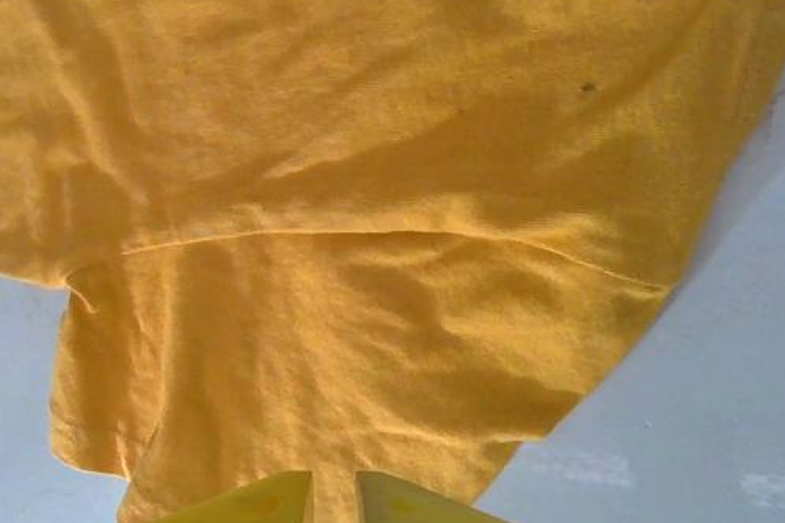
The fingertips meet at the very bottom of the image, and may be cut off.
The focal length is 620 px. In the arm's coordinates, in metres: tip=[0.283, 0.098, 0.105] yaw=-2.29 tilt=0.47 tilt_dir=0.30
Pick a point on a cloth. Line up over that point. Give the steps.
Cloth: at (361, 173)
Going straight down, the gripper lands at: (460, 332)
Error right in the picture ≈ -0.029 m
Error up in the picture ≈ 0.044 m
Picture right, in the arm's axes = (cos(yaw), sin(yaw)) = (cos(-2.29), sin(-2.29)) = (-0.659, -0.752)
Picture up, in the arm's axes = (-sin(yaw), cos(yaw)) = (0.752, -0.659)
Move = error right × picture right + error up × picture up = -0.029 × (-0.659, -0.752) + 0.044 × (0.752, -0.659) = (0.052, -0.007) m
Goal = tip + move = (0.283, 0.098) + (0.052, -0.007) = (0.335, 0.091) m
Distance to move = √(0.052² + (-0.007)²) = 0.052 m
Already lined up (within 0.02 m)? 0.052 ≥ 0.02, so no
